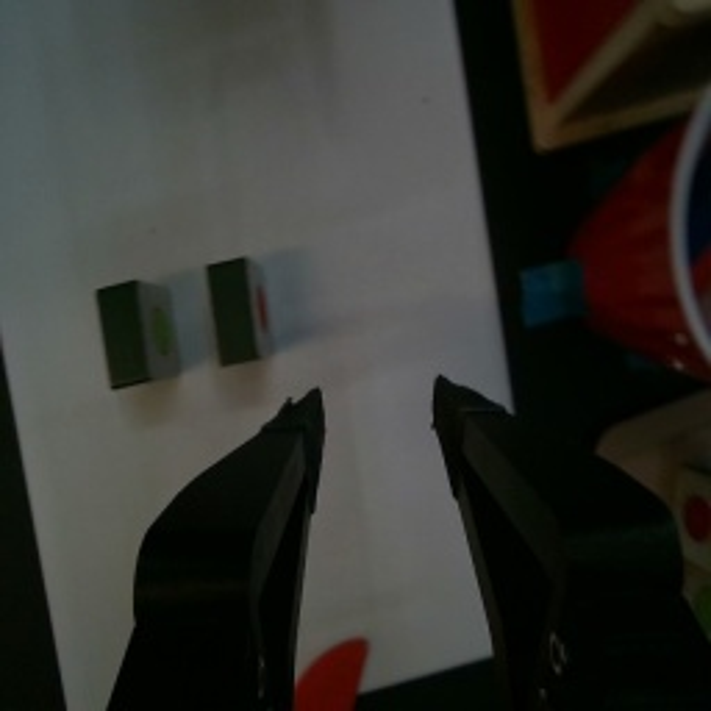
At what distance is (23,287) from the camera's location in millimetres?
238

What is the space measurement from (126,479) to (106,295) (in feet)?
0.272

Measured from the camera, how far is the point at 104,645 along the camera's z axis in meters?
0.244

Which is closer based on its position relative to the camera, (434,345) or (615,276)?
(615,276)

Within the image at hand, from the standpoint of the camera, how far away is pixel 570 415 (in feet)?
0.807

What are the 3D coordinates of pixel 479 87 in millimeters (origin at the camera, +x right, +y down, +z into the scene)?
(67, -112, 241)

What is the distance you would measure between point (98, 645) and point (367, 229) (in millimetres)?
233

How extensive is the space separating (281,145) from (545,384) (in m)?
0.179

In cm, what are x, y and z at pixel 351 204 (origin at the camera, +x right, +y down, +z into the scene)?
(-0.4, -6.3, 24.1)

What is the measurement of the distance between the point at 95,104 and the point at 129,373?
12.0 cm

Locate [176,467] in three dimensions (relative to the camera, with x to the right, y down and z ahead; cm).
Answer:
(-10.2, 4.7, 24.3)

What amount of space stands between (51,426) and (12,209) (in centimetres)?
9.2

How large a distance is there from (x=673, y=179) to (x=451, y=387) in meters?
0.094

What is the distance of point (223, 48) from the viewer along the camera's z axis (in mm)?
237

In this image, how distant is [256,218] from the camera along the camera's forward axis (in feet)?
0.787

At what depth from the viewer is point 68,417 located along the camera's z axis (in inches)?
9.47

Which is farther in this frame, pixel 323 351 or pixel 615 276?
pixel 323 351

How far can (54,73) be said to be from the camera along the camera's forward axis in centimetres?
23.5

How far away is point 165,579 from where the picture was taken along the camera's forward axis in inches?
2.76

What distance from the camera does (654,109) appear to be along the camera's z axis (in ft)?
0.760
